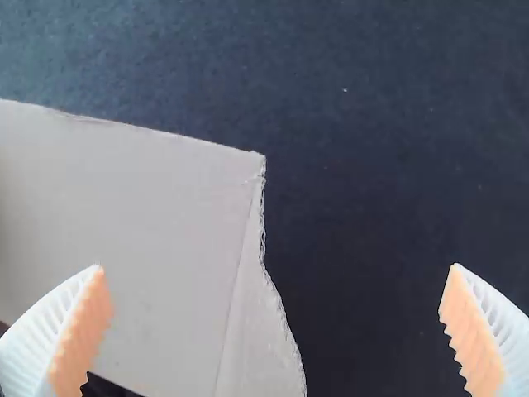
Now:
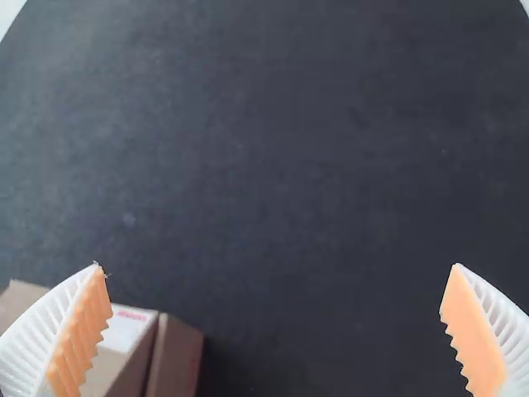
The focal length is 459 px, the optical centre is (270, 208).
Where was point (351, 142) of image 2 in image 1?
[504, 131]
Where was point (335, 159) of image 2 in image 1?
[481, 151]
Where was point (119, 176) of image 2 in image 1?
[140, 97]
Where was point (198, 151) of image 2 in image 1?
[276, 81]
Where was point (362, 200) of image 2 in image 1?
[505, 228]
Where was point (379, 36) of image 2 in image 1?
out of view
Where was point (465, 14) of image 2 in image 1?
out of view
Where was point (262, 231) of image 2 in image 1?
[365, 246]
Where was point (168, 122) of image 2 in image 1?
[228, 19]
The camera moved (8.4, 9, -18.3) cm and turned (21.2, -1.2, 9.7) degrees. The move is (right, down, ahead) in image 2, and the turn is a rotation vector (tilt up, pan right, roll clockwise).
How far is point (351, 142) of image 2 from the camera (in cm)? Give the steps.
Same point in image 1: (504, 131)
Lens distortion: too large to triangulate
Depth ≈ 46.4 cm
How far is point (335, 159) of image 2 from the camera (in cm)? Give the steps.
Same point in image 1: (481, 151)
Lens distortion: too large to triangulate
Depth ≈ 45.9 cm
